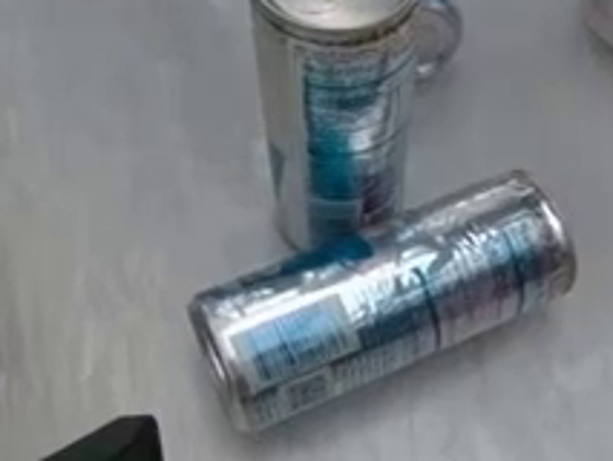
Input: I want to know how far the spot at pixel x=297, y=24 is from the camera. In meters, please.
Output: Depth: 0.274 meters.
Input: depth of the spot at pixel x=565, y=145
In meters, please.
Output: The depth is 0.408 meters.
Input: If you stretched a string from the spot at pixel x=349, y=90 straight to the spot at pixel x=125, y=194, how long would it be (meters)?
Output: About 0.145 meters, straight-line.
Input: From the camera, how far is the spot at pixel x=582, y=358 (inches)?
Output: Somewhere near 14.0 inches.
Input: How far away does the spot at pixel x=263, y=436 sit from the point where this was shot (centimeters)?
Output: That's 34.4 centimeters.
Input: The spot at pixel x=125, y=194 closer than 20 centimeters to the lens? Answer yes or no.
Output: No.
